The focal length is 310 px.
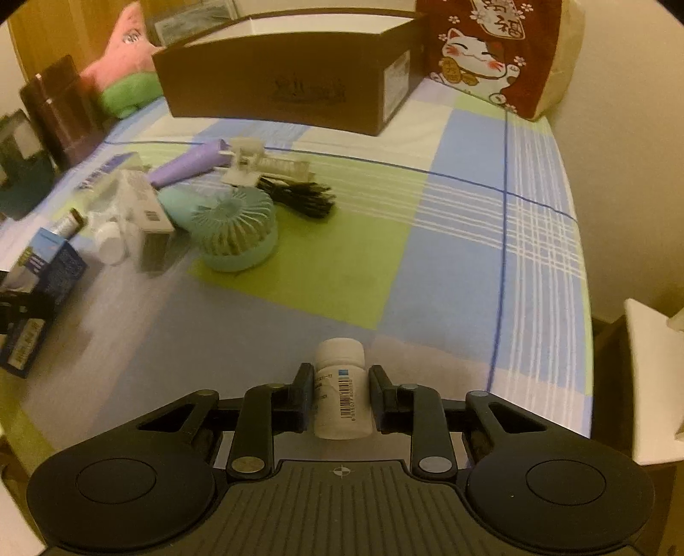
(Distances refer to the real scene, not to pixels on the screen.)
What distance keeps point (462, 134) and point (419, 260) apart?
20.9 centimetres

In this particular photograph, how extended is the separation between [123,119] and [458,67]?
0.598m

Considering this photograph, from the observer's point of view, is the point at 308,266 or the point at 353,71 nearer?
the point at 308,266

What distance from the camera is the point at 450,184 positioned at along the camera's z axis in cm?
26.9

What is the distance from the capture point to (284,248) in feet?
0.764

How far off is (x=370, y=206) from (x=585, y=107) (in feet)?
2.056

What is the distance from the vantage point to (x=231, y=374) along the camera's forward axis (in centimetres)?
17.8

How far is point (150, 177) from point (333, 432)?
0.334 metres

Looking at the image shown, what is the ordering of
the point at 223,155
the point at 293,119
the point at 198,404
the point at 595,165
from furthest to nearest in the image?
the point at 595,165 → the point at 293,119 → the point at 223,155 → the point at 198,404

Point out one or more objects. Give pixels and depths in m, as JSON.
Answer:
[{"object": "small white pill bottle", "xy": [342, 395], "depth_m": 0.124}, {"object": "brown cardboard box", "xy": [295, 86], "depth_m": 0.294}, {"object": "checked cloth", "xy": [465, 256], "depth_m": 0.222}]

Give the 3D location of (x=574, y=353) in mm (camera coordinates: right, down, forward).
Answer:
(158, 39, 172)

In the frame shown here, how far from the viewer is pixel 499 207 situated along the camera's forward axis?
0.824 ft

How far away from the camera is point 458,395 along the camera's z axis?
16.6 cm

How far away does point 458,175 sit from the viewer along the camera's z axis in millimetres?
276

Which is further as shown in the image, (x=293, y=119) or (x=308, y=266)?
(x=293, y=119)

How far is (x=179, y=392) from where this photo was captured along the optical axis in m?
0.172

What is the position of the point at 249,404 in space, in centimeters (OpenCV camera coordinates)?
(-2.6, 3.0, 8.3)

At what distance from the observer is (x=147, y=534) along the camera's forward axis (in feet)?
0.108
